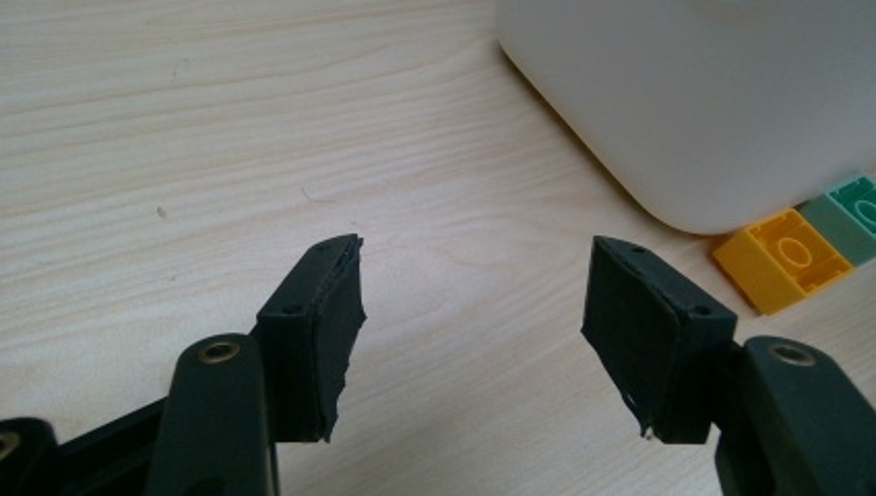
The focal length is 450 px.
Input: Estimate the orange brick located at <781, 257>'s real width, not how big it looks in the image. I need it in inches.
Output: The physical width of the orange brick located at <781, 257> comes out to 1.5 inches.
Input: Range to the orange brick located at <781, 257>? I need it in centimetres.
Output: The estimated depth of the orange brick located at <781, 257> from the camera is 16.9 centimetres.
